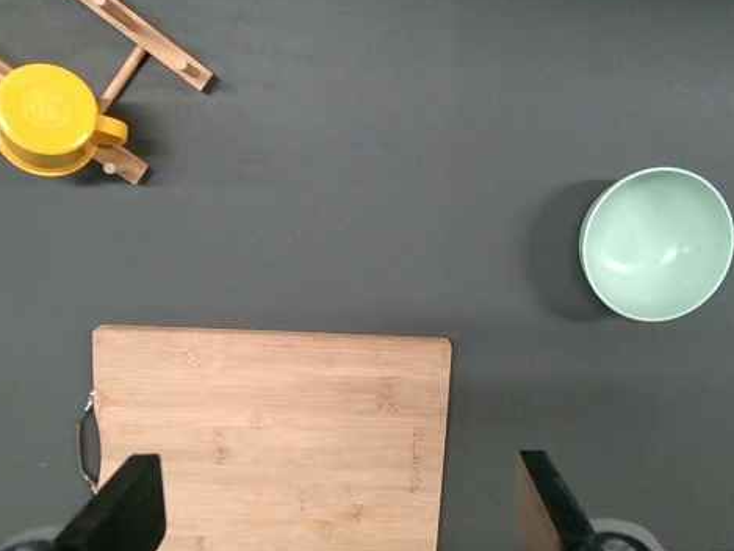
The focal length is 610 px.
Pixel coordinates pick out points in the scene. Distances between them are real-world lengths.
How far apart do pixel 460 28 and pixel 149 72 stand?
278 mm

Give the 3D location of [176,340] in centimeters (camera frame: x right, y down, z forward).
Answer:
(-17.6, 6.0, 56.3)

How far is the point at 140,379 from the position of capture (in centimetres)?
56.9

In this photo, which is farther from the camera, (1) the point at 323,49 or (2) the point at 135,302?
(2) the point at 135,302

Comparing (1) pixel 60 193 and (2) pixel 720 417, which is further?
(2) pixel 720 417

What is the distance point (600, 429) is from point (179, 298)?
42.9cm

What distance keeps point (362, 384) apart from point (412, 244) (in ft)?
0.456

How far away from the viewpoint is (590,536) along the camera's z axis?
0.114 m

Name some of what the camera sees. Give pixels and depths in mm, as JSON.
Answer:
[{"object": "cutting board", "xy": [266, 443], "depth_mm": 583}]

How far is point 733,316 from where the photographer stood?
22.97 inches

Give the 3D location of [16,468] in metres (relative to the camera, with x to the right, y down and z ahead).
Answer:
(-0.338, 0.186, 0.592)

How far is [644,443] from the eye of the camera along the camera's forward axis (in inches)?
23.77

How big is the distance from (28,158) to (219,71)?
17.2 cm

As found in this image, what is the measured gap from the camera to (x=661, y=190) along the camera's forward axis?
53.8 cm

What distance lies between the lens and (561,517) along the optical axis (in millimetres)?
118

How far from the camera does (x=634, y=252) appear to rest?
562 millimetres

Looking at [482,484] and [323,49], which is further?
[482,484]

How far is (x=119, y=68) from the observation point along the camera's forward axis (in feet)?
1.735
